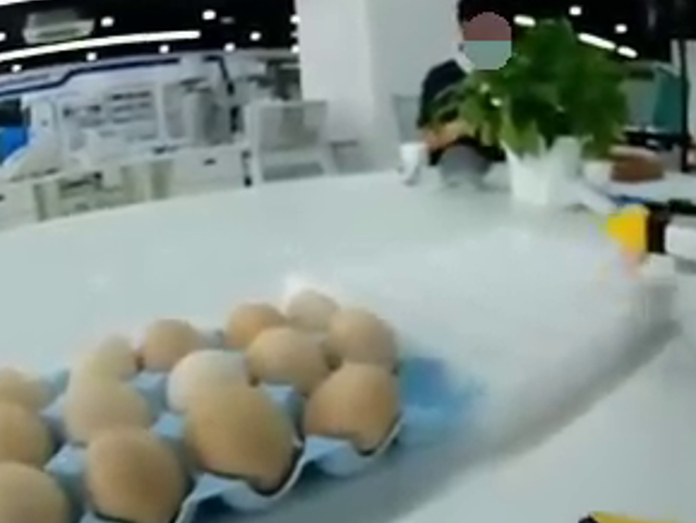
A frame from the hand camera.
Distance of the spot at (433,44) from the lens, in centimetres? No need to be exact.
Approx. 368 cm.
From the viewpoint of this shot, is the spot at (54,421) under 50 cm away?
Yes.
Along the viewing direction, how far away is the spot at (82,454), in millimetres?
Approx. 164 mm.
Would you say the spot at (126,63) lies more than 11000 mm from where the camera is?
No.
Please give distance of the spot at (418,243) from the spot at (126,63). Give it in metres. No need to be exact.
Approx. 6.00 m.
